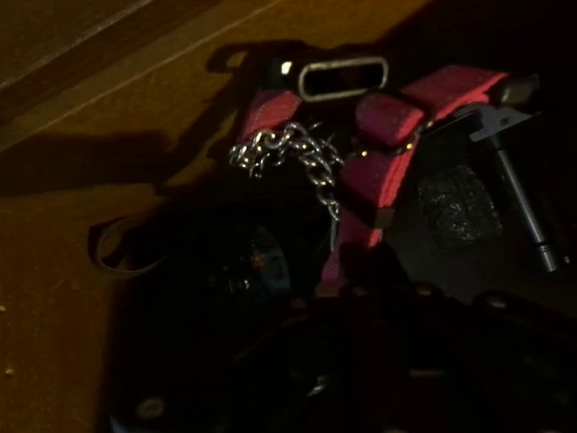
**I'm curious how wide the crinkled dark packet at <457, 208> is. Give it in cm.**
6.1

**The thin metal rod at <524, 199> and the shelf at <181, 77>: which is further from the camera?**
thin metal rod

**Distance of the crinkled dark packet at <457, 208> from the lens in cm?**
44.0

